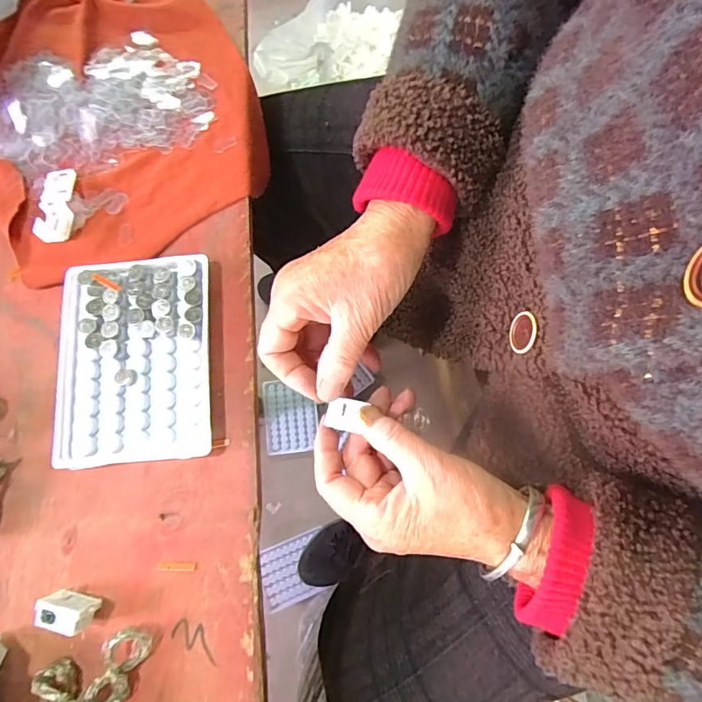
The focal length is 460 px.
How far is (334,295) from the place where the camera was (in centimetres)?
26.0

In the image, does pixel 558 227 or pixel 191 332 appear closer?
pixel 558 227

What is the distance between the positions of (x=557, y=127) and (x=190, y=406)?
243mm

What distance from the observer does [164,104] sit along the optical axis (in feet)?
1.15

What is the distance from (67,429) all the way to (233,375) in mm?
105

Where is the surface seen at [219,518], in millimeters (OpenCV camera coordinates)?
(-79, 100, 278)

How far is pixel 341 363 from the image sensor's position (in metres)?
0.27

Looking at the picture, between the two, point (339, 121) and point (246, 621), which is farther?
point (339, 121)

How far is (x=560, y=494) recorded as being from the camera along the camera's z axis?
0.25 m

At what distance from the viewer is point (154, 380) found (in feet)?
0.96

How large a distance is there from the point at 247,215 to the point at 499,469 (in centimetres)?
24.6

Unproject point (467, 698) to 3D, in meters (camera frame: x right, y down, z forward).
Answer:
(0.074, 0.222, 0.293)

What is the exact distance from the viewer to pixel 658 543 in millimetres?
215

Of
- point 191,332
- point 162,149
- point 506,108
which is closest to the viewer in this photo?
point 506,108

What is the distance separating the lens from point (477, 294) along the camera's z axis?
0.953 ft

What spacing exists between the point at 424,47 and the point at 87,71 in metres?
0.27

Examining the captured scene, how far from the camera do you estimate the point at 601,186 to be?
16.4 cm

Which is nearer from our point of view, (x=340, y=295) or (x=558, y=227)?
(x=558, y=227)

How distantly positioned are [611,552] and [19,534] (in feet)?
1.09

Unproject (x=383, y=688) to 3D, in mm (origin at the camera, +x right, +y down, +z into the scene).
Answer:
(21, 223, 304)

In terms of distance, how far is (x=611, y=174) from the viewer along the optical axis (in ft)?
0.53

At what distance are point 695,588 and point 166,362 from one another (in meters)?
0.30

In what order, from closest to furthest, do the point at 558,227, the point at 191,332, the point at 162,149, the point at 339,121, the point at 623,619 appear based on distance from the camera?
the point at 558,227, the point at 623,619, the point at 191,332, the point at 162,149, the point at 339,121
